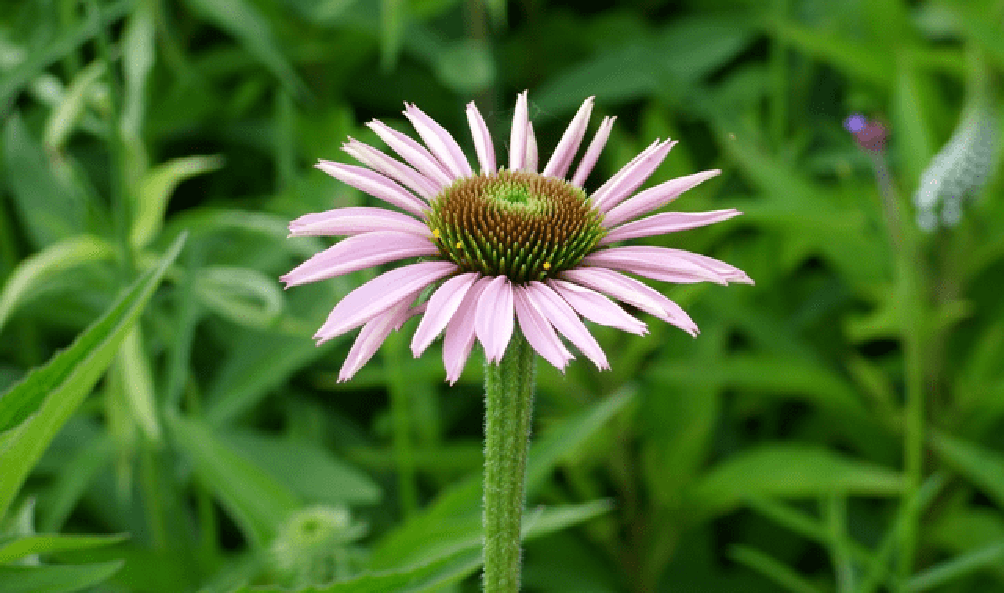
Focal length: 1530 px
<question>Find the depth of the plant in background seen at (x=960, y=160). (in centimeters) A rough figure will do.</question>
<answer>Looks like 39 centimeters.</answer>
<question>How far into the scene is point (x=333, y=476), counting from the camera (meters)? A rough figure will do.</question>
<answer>The depth is 0.51 meters.</answer>
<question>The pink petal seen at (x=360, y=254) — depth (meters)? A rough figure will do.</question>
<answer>Somewhere near 0.28 meters.</answer>
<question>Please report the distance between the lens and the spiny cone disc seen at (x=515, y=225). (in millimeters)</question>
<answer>I'd say 297 millimeters.</answer>
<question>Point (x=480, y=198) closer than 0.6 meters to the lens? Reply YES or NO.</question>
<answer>YES</answer>
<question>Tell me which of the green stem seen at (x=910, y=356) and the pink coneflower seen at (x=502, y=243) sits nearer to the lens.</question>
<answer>Looks like the pink coneflower.</answer>
